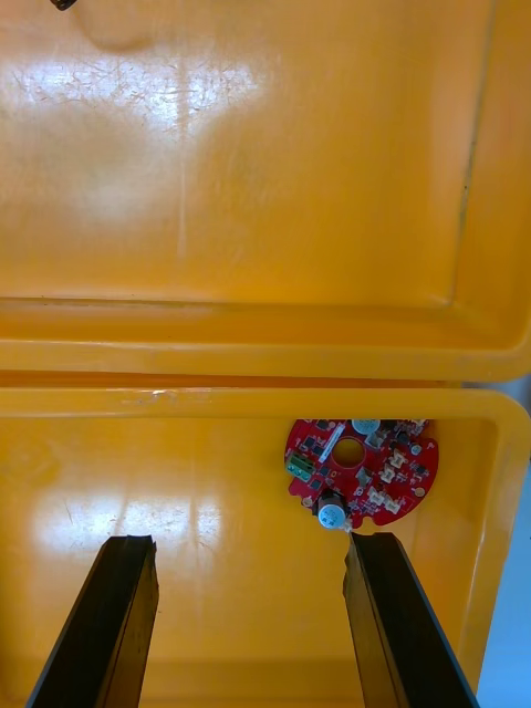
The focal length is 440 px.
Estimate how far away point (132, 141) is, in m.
0.223
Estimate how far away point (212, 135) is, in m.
0.223
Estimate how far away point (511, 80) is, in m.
0.197
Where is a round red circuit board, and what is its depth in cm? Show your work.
Position in the image: (392, 470)
Endpoints: (294, 474), (435, 474)
Size in pixels = 435 − 294 = 141 px
Real size ≈ 8.5 cm
Depth = focal length × real size ÷ size in pixels = 440 × 8.5 ÷ 141 = 26.5 cm
